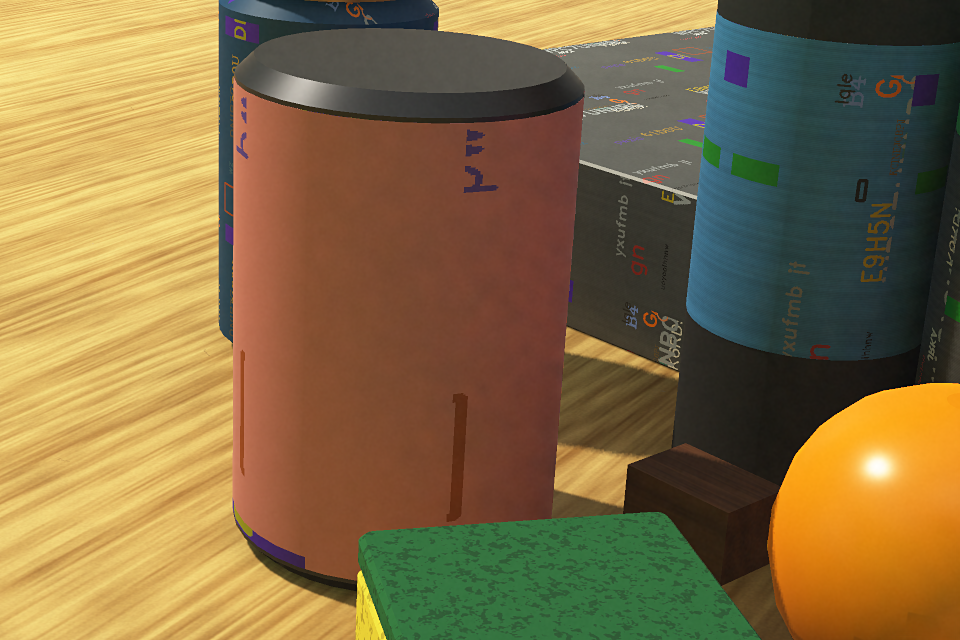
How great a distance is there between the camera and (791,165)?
0.376m

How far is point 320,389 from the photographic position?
0.337 m

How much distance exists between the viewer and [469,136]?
1.043 feet

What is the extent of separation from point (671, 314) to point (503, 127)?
173mm

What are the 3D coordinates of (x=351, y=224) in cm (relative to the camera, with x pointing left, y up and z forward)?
(2.5, 1.9, 32.3)

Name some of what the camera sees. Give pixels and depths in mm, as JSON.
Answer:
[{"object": "can", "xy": [397, 286], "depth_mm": 326}]

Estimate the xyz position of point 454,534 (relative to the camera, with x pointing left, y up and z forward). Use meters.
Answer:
(0.005, -0.039, 0.297)

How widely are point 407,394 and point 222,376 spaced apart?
14.1 centimetres

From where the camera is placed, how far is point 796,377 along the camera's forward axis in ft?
1.286

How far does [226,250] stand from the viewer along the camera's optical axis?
0.465 m

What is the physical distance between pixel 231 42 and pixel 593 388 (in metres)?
0.139

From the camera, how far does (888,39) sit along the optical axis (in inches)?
14.30

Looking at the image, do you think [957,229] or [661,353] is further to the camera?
[661,353]

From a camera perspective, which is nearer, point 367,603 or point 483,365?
point 367,603

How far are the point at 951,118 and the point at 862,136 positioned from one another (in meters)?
0.026

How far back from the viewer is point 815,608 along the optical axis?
0.990ft

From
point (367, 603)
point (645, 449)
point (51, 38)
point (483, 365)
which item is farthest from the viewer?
point (51, 38)

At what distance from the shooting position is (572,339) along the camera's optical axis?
0.505m
